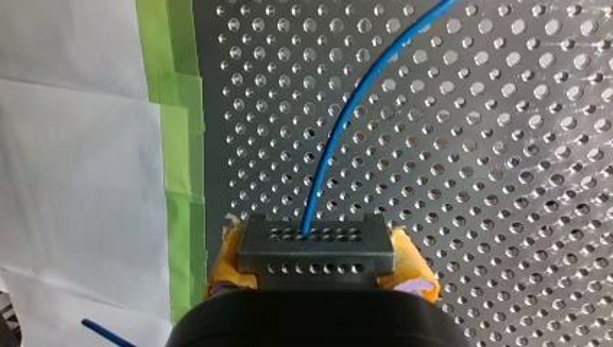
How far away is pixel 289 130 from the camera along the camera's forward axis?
0.351 m

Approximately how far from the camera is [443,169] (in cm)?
33.0

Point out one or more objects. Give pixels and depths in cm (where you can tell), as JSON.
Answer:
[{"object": "connector", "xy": [317, 249], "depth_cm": 12.5}, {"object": "blue cable", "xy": [336, 136]}, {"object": "perforated table", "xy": [506, 181], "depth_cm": 31.6}]

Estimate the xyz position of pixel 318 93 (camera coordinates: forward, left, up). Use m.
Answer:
(0.332, -0.008, 0.071)

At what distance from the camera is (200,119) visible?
36.9 cm

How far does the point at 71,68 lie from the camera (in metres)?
0.393

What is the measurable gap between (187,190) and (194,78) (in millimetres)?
102

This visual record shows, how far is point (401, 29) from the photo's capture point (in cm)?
30.0

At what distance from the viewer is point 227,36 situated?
1.107 feet

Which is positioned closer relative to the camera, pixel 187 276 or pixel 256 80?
pixel 256 80

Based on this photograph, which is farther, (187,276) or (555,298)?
(187,276)

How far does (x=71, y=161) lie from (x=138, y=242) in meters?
0.104

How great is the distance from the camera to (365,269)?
0.124m

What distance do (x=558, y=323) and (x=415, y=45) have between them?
0.795ft

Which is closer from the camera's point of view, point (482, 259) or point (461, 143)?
point (461, 143)

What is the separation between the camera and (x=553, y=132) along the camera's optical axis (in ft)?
0.974

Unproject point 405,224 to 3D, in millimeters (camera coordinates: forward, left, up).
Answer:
(350, -78, -31)

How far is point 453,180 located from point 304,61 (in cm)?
14.3
